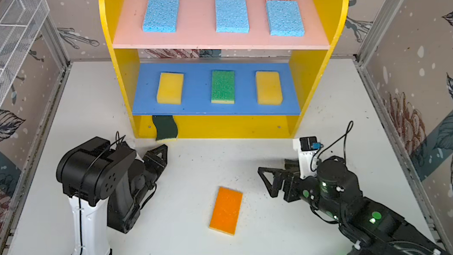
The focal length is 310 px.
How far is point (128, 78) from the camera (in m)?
0.817
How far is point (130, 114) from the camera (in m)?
0.909
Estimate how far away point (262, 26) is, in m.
0.737
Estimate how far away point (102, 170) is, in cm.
53.1
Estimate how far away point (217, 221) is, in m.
0.835
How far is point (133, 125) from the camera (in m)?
0.959
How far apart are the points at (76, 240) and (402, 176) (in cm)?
91.3
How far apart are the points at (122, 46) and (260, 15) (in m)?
0.341
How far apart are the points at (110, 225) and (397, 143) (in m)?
0.941
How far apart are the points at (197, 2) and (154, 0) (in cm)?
10.9
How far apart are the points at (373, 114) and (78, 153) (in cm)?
96.1
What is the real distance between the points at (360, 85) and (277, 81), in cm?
41.2
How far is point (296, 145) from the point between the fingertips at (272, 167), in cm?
11.3
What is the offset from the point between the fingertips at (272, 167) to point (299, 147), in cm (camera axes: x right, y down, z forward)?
4.1, -6.7, -8.4
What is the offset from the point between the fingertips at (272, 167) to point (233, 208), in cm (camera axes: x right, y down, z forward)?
-9.3, 12.5, 5.5
